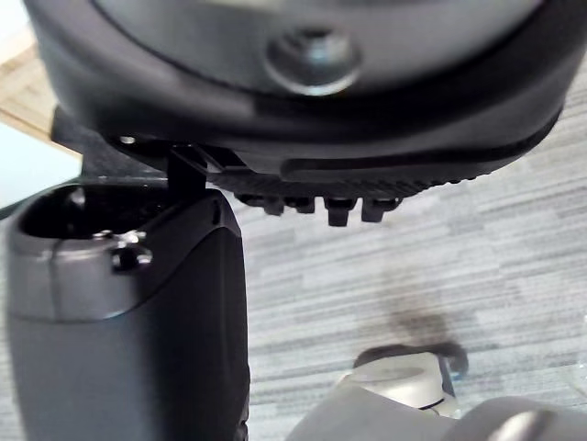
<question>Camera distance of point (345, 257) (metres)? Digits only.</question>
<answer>0.626</answer>
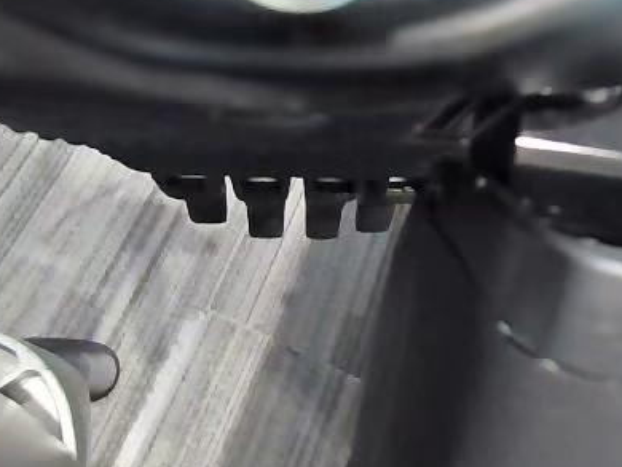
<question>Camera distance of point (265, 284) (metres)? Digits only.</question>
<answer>0.647</answer>
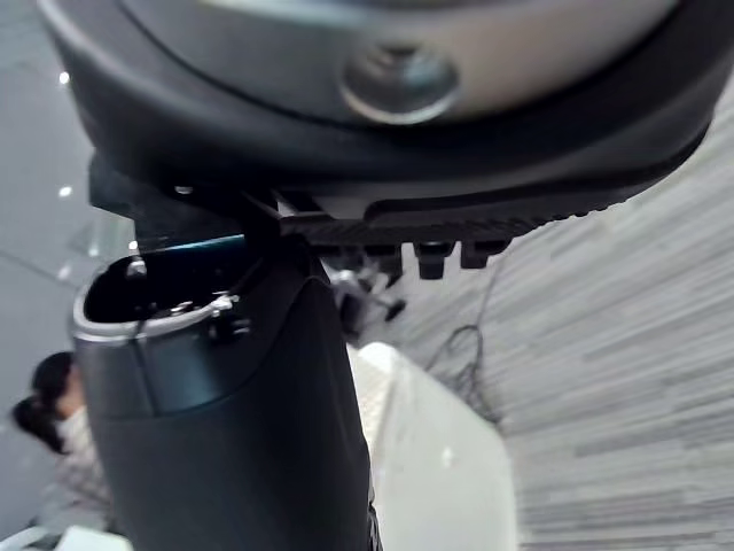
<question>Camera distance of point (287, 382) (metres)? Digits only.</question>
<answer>0.068</answer>
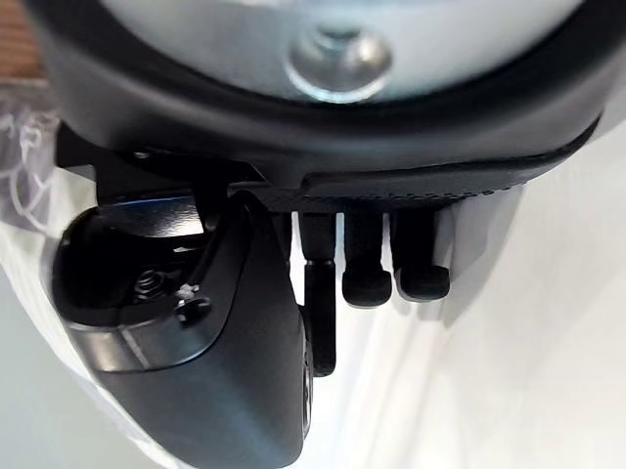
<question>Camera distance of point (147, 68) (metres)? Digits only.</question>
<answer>0.045</answer>
